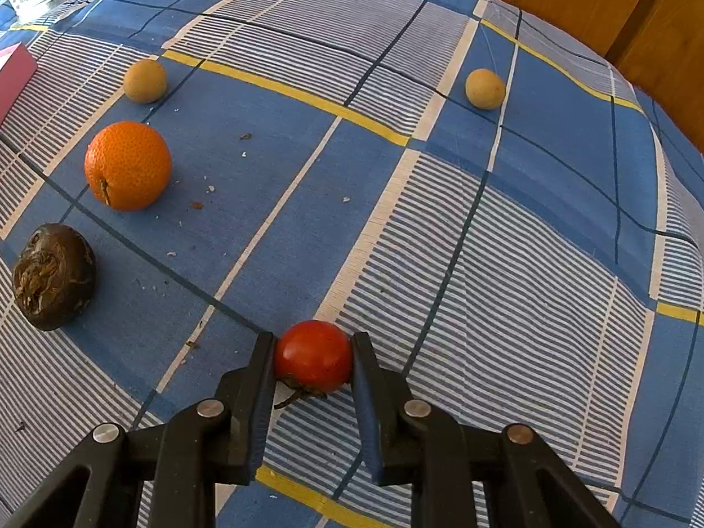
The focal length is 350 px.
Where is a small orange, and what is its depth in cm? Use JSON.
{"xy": [127, 160], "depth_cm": 12.0}
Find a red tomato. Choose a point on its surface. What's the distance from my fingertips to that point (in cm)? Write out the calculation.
Where the fingertips would meet: at (315, 345), depth ≈ 12.9 cm
Red tomato: at (314, 363), depth ≈ 10.5 cm
Forward = object depth - fingertip depth = 10.5 - 12.9 = -2.4 cm
Right of the fingertips ≈ 0.0 cm
Down from the fingertips ≈ -0.1 cm
Straight-line distance = sqrt(forward^2 + right^2 + down^2) = sqrt((-2.4)^2 + 0.0^2 + (-0.1)^2) = 2.4 cm
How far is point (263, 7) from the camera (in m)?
0.203
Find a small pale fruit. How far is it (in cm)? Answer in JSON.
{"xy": [486, 89], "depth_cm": 15.8}
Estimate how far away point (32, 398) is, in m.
0.110
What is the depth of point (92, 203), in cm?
14.7
